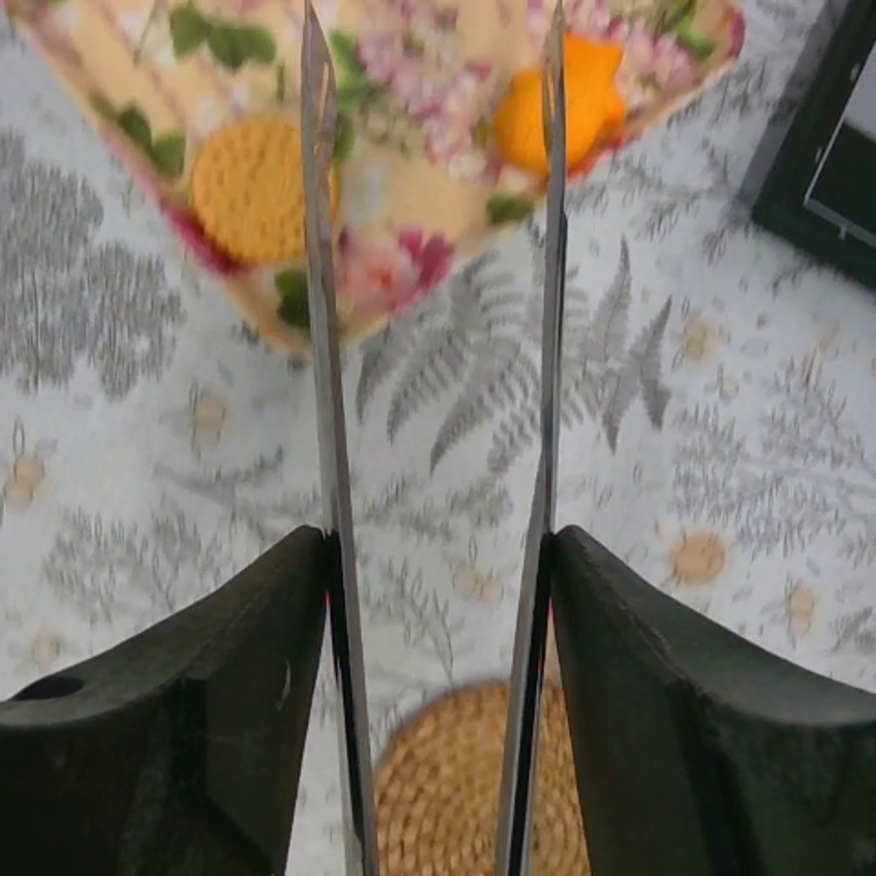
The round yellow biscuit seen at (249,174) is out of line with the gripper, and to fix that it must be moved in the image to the right.
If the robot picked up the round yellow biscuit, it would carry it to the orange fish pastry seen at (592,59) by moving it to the right in the frame.
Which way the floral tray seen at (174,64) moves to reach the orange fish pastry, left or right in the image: right.
